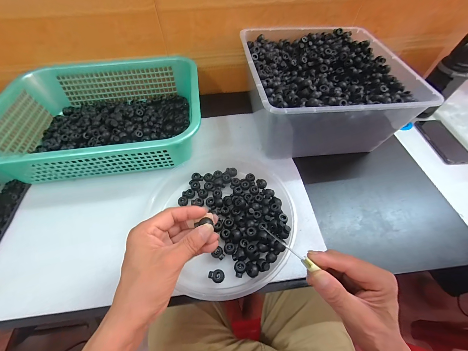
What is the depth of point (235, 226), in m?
0.335
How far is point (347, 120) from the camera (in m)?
0.387
